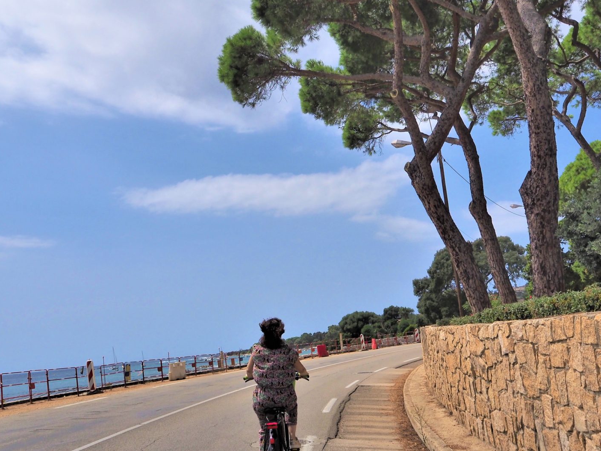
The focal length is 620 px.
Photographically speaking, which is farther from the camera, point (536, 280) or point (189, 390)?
point (189, 390)

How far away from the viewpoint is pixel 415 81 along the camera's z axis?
54.2ft

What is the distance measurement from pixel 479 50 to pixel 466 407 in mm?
10320

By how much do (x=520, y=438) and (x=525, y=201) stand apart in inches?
222

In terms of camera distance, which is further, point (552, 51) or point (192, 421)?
point (552, 51)

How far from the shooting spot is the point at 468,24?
19159 millimetres

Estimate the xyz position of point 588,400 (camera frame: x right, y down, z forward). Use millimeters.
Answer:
(2242, 1363, 4723)

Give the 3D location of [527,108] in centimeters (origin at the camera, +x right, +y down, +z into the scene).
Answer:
(407, -209, 1118)

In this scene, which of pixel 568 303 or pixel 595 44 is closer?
pixel 568 303

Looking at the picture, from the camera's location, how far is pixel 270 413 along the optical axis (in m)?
6.57

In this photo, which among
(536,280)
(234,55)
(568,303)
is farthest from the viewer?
(234,55)

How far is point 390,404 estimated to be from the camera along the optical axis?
46.5ft

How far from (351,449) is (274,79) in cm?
1186

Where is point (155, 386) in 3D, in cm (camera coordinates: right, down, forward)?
(-623, 691, 2660)

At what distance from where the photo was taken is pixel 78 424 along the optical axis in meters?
13.2

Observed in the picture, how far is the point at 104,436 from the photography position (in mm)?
11031

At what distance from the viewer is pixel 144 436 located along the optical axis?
10.8m

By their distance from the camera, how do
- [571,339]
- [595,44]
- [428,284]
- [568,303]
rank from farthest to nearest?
[428,284], [595,44], [568,303], [571,339]

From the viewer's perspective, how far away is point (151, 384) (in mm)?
28315

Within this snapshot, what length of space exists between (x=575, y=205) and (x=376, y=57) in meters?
9.27

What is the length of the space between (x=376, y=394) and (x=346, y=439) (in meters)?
6.75

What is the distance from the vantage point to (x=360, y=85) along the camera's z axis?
20002mm

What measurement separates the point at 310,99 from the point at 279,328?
15.0 metres
